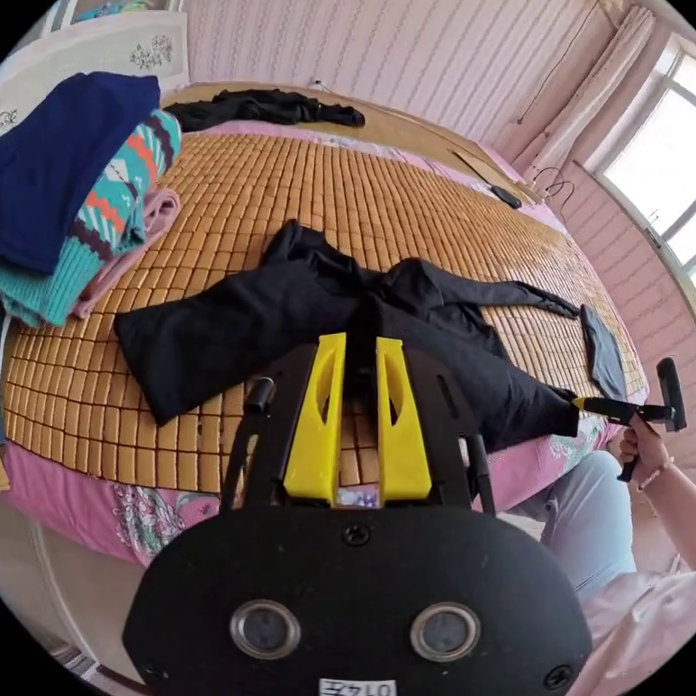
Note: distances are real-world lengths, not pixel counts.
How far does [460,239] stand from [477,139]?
1.710 metres

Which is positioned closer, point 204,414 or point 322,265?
point 204,414

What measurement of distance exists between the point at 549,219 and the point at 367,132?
1029 millimetres

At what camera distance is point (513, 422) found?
0.282 m

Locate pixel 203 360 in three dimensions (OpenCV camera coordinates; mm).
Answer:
(-153, 14, 245)

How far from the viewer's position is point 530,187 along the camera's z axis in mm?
1020

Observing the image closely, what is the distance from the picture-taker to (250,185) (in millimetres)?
427

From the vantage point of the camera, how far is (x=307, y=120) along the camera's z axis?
679 millimetres

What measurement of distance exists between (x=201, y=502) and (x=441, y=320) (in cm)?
37.2

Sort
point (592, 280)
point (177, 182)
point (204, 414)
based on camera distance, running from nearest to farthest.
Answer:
point (204, 414), point (177, 182), point (592, 280)

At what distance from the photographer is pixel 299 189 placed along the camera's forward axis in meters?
0.451

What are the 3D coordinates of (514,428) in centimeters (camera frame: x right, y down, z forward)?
(22.2, 11.1, 28.7)

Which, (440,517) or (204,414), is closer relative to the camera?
(440,517)

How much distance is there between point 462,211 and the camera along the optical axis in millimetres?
608

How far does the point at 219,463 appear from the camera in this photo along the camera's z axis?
0.222 meters

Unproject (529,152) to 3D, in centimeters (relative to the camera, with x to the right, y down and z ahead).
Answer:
(144.5, -157.2, 132.1)

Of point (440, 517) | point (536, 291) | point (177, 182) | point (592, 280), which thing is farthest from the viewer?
point (592, 280)

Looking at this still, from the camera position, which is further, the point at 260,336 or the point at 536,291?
the point at 536,291

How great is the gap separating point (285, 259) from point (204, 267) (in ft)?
0.396

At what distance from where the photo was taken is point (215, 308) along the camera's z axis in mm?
264

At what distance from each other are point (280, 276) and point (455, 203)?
61.6 cm

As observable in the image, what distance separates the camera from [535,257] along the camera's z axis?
0.634 m

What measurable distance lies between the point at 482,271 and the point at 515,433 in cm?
36.0
